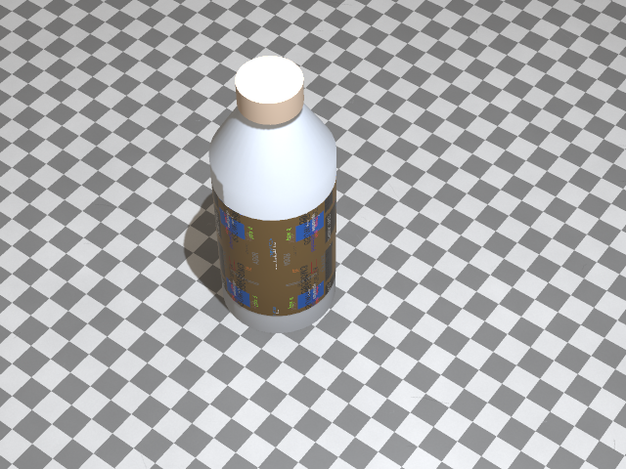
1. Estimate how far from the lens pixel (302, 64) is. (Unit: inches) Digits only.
31.6
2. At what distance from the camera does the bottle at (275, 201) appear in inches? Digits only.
23.6
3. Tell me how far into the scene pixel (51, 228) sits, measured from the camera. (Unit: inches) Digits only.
28.5
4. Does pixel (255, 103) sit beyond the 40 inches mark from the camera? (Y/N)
N
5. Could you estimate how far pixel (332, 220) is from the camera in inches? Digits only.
25.1
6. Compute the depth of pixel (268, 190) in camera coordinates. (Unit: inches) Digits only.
23.5
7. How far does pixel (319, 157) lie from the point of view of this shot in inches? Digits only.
23.7
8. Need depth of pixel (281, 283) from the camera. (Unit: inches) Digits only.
25.4
